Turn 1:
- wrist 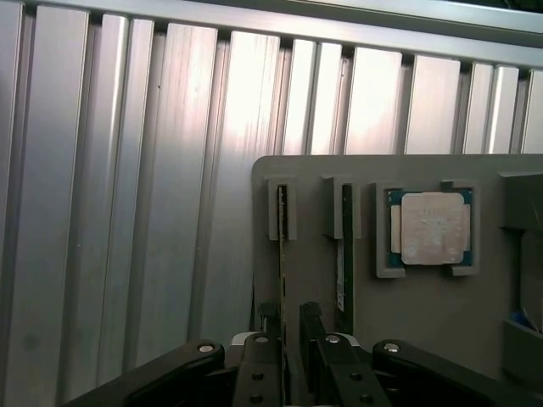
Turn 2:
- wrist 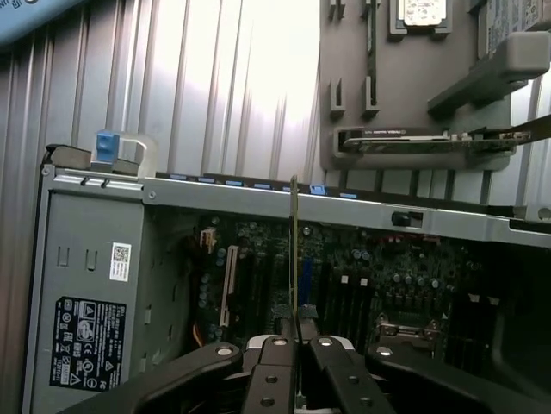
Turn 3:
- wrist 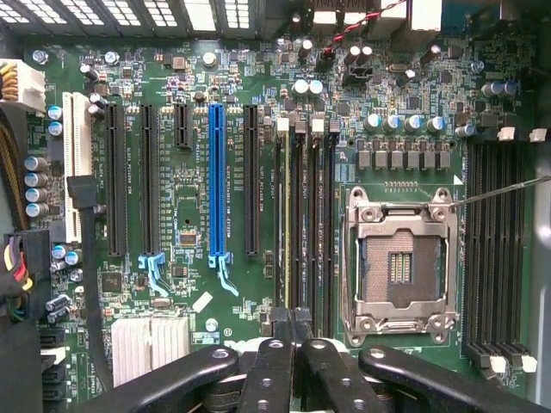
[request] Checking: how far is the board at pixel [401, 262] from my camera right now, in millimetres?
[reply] 217
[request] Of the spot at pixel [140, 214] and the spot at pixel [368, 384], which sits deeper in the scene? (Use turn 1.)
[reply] spot at pixel [140, 214]
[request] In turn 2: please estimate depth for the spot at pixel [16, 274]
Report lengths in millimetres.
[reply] 398
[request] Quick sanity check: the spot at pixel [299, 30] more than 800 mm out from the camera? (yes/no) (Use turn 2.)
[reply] no
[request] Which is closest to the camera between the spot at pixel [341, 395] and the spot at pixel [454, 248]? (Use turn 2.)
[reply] spot at pixel [341, 395]
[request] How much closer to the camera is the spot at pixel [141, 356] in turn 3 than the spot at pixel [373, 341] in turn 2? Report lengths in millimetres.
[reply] 162
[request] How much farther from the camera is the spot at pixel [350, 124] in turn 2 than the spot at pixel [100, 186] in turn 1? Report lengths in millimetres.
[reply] 159
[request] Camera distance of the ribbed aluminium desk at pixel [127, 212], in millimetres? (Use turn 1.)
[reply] 210
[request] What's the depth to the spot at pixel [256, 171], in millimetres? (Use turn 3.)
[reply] 207
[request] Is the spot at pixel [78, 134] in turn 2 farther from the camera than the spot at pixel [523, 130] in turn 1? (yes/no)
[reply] yes
